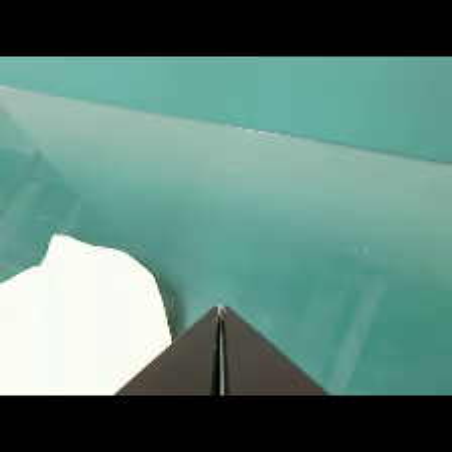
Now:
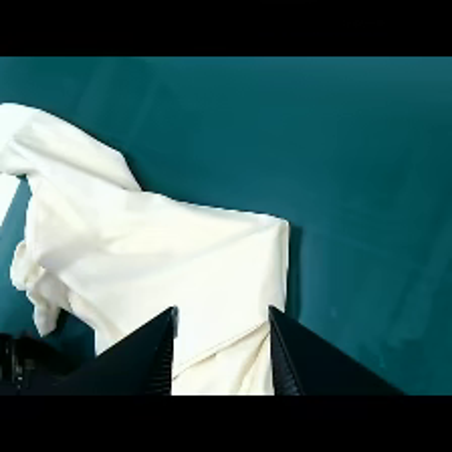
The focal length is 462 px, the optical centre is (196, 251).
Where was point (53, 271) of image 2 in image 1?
out of view
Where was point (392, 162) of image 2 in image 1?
[280, 271]
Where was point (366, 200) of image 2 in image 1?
[262, 299]
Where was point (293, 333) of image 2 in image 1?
on the gripper
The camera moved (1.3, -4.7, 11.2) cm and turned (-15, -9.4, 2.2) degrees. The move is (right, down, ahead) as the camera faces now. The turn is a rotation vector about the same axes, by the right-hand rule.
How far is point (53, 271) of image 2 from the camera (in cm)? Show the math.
Match in image 1: out of view, so can't triangulate
Depth ~ 53.2 cm
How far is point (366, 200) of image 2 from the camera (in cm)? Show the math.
Match in image 1: (262, 299)
Lens distortion: small
With the camera's turn undone = (262, 299) rotated by (15, 9.4, -2.2) degrees = (343, 172)
Shift in y = 172 - 200 = -28 px
Pixels from centre = 172 - 251 = -79 px
Depth = (focal length * move down - pixels from centre * move ahead) / shift = (462 * (-4.7) - (-79) * 11.2) / (-28) = (-2171.4 - (-884.8)) / (-28) = -1286.6 / (-28) = 45.9 cm
